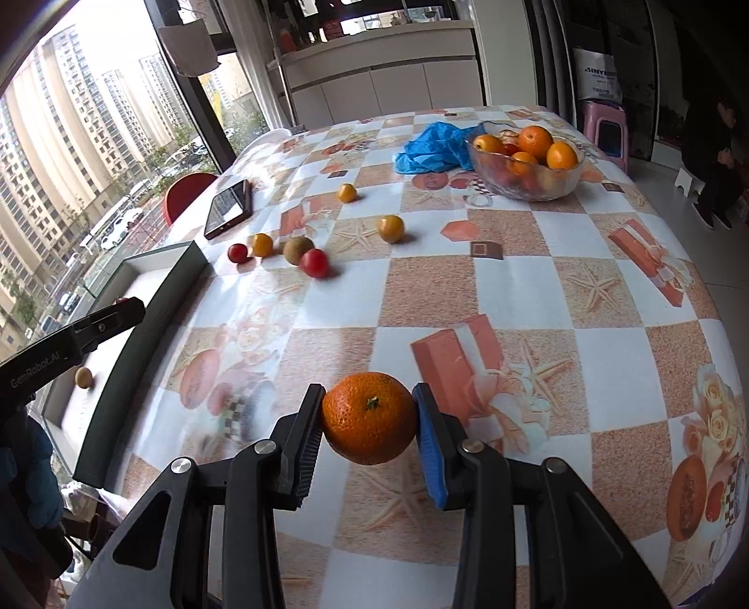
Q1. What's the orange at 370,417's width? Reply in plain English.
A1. Around 3.4 cm, I'd say.

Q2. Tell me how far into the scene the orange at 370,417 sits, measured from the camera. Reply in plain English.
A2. Approximately 9.3 cm.

